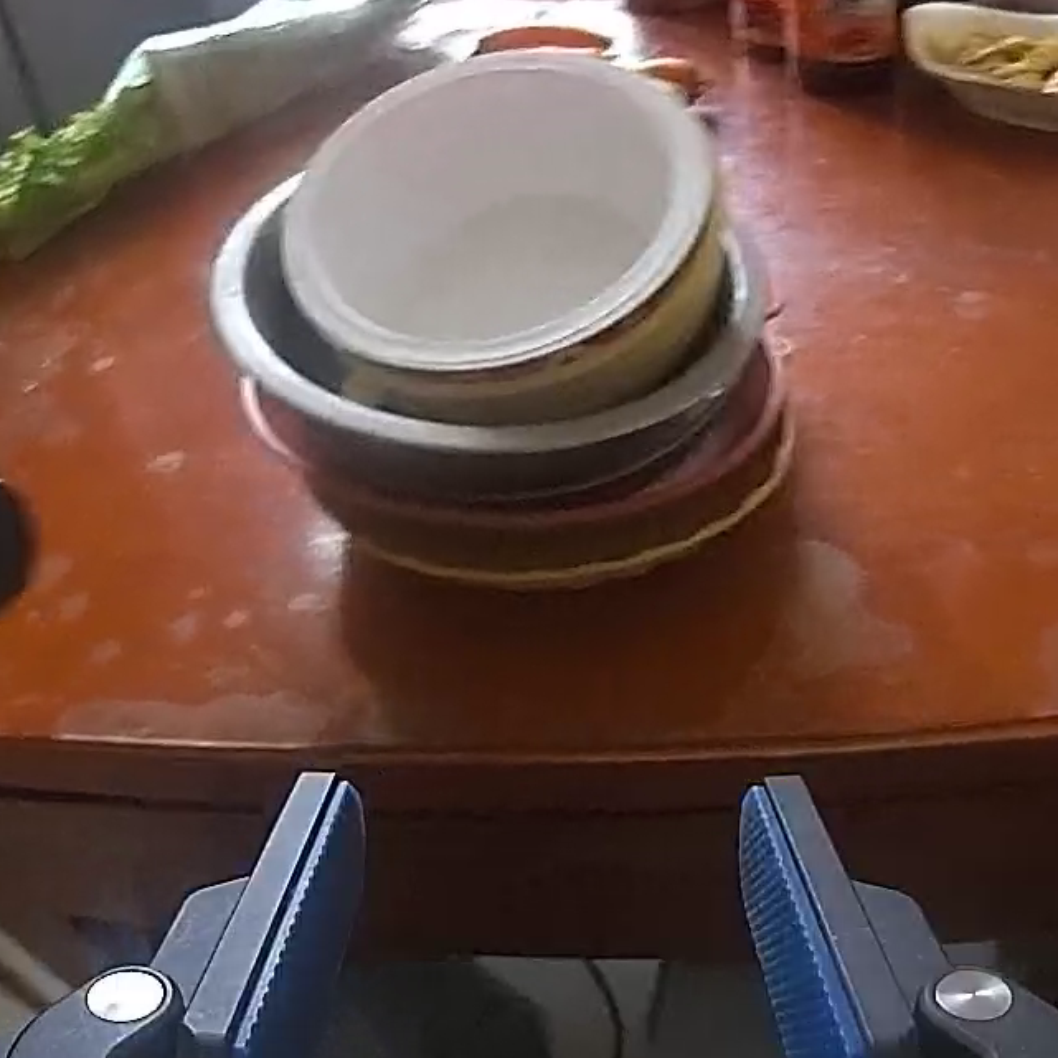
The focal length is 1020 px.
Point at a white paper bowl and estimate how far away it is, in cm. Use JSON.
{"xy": [492, 213], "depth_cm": 28.5}
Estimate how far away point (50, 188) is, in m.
0.50
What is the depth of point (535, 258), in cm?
27.4
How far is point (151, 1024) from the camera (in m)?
0.07
